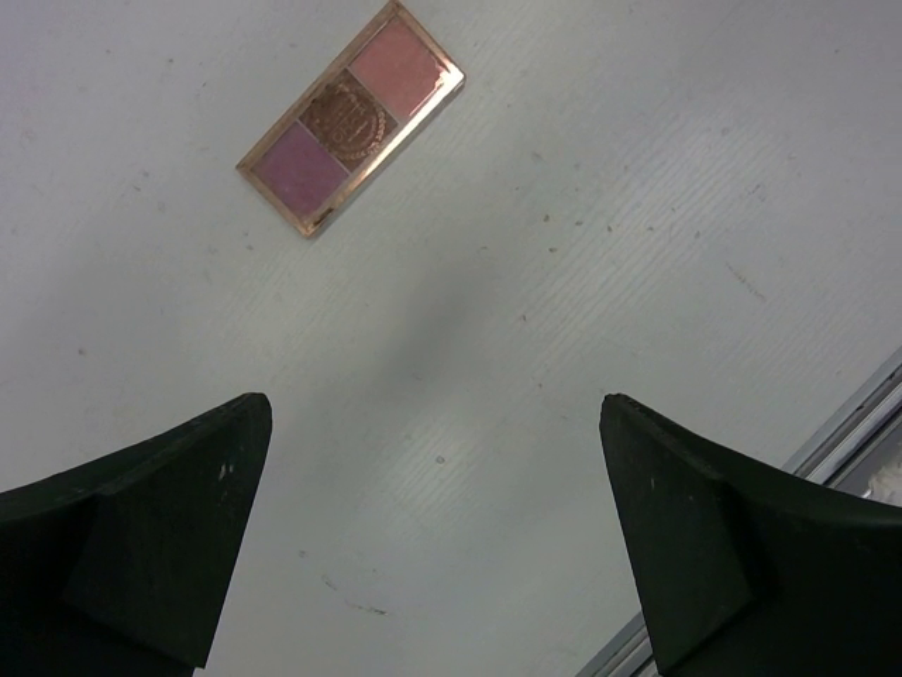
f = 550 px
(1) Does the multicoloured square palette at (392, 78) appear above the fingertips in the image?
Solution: yes
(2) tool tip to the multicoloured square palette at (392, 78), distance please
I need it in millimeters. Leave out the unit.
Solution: 173
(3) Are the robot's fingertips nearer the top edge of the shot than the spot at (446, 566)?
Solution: yes
